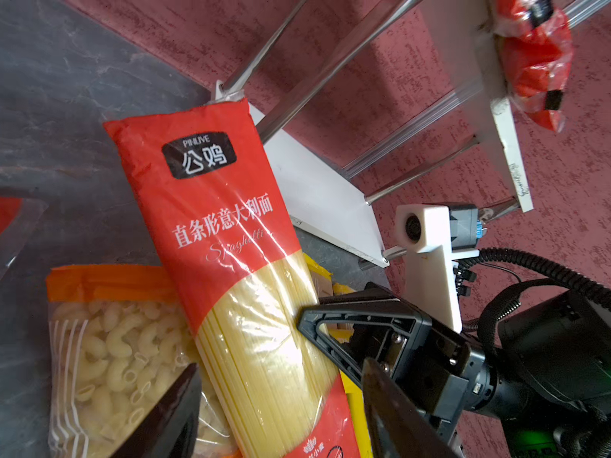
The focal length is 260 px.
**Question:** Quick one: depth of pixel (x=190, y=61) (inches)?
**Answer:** 18.3

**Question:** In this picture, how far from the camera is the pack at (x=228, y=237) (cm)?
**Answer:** 15.1

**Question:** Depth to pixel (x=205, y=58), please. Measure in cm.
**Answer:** 46.8

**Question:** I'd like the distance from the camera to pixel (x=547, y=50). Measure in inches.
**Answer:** 7.8

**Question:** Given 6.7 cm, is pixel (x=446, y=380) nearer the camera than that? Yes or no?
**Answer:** no

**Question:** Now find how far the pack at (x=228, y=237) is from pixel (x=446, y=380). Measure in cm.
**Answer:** 15.4

